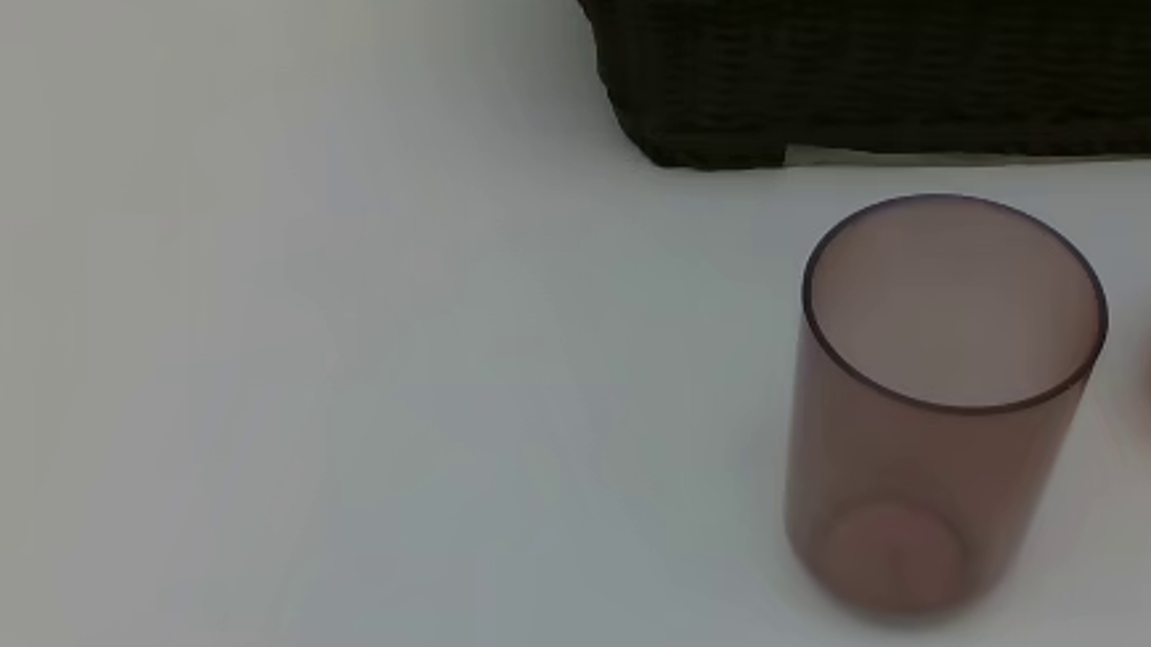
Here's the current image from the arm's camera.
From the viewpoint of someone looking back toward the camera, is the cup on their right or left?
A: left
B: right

A

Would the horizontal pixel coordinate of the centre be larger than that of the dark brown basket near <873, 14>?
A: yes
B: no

B

